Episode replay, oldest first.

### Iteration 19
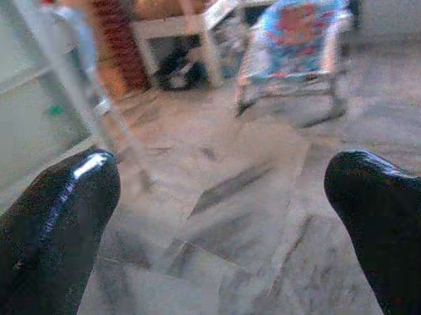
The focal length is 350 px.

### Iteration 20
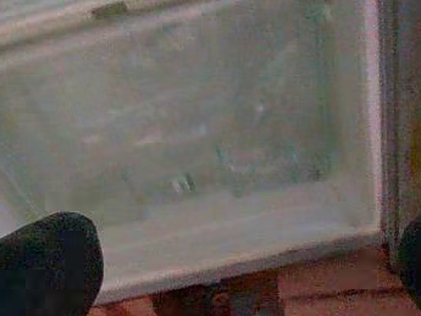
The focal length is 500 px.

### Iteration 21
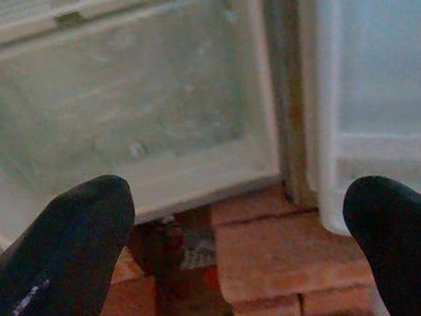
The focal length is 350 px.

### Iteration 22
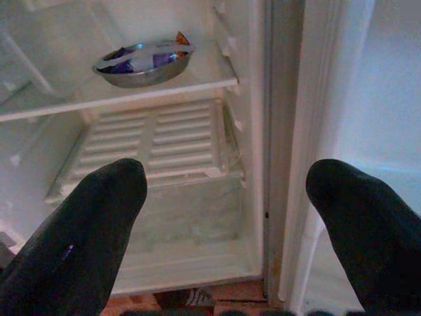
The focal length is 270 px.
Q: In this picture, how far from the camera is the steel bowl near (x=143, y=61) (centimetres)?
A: 38cm.
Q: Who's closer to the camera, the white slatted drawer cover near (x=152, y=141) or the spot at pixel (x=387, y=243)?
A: The spot at pixel (x=387, y=243).
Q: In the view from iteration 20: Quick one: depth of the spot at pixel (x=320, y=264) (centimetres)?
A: 51cm.
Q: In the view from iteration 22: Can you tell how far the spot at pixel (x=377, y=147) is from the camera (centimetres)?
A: 22cm.
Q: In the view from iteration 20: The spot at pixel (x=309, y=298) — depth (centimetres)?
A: 49cm.
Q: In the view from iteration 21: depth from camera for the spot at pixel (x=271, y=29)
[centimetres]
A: 32cm.
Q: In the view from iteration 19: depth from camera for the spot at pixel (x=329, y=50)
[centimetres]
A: 135cm.
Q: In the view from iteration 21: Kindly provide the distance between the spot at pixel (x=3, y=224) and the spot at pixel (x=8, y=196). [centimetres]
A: 4cm.
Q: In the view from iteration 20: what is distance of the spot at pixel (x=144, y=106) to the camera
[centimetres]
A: 51cm.
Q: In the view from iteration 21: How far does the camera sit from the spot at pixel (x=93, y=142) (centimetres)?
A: 52cm.
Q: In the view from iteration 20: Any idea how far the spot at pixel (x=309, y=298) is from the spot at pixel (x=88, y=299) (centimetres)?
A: 43cm.
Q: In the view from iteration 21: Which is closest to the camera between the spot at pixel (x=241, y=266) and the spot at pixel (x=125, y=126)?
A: The spot at pixel (x=241, y=266).
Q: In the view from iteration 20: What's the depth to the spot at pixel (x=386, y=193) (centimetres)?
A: 41cm.
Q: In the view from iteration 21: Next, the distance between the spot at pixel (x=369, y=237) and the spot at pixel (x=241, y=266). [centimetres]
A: 37cm.
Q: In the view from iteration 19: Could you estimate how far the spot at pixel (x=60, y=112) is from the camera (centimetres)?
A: 92cm.
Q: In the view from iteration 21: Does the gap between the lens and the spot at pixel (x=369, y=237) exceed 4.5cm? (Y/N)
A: Y.
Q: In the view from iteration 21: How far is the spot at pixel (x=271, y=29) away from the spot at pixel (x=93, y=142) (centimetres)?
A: 32cm.
